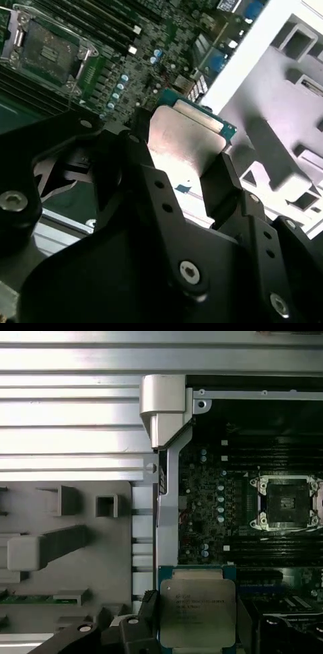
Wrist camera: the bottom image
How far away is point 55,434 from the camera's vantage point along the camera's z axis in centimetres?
38.8

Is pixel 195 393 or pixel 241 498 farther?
pixel 241 498

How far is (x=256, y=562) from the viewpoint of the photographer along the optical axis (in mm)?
344

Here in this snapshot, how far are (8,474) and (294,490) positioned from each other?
0.397 m

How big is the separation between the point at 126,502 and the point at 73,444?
11.1cm

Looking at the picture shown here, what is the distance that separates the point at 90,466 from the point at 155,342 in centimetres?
20.0

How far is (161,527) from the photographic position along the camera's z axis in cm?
20.4

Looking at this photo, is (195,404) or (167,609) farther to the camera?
(195,404)

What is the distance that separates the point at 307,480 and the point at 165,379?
9.73 inches

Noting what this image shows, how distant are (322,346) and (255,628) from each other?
422 mm

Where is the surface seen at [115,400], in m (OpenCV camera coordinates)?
(-0.065, -0.130, 0.384)

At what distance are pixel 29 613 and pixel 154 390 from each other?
343mm

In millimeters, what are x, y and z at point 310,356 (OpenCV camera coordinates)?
(216, -197, 370)

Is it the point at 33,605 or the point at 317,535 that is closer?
the point at 317,535

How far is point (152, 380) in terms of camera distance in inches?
8.27

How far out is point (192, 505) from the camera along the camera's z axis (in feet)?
1.159

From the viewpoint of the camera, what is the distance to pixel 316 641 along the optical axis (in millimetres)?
96

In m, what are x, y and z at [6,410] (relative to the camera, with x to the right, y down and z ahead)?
(-0.218, -0.117, 0.393)

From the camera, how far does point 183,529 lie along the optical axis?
348 mm

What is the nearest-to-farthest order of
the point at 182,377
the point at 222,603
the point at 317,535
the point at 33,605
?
the point at 222,603
the point at 182,377
the point at 317,535
the point at 33,605

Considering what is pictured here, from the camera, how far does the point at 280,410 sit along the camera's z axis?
0.237 metres

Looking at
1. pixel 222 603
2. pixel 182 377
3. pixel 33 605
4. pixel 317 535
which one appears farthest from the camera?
pixel 33 605

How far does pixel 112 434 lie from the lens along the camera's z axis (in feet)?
1.256
